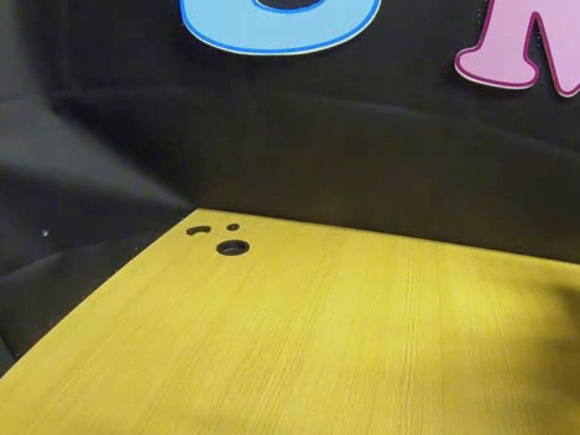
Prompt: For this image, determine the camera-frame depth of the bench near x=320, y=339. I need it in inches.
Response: 16.9 inches.

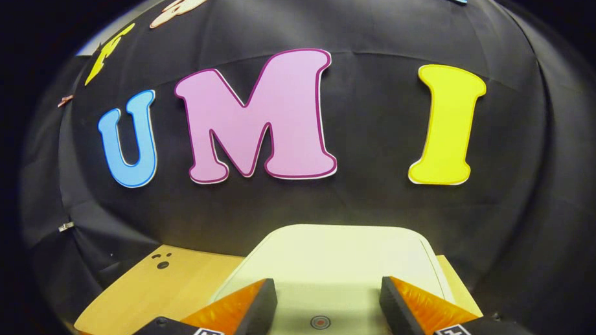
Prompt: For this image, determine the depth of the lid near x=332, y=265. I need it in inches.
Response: 6.9 inches.

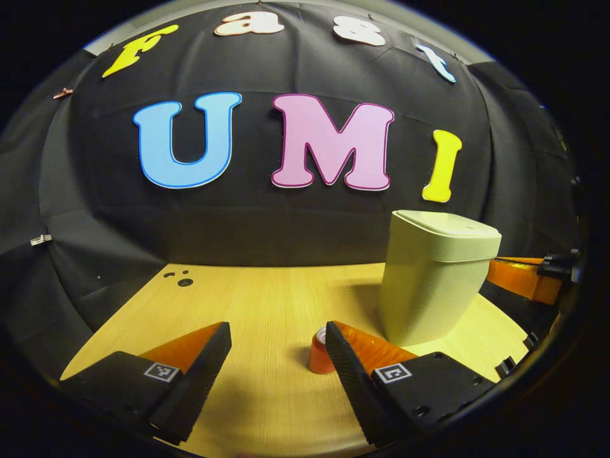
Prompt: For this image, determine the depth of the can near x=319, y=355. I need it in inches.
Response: 10.2 inches.

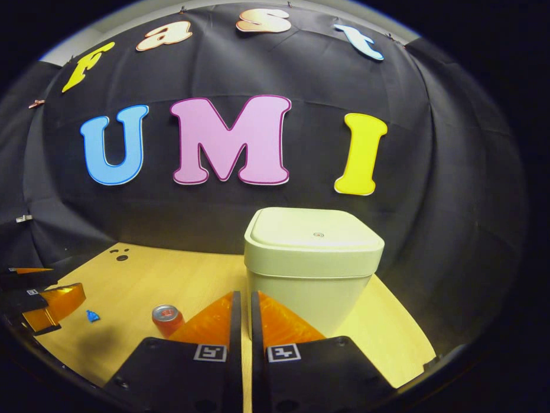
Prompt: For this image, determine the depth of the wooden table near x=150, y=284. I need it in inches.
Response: 18.2 inches.

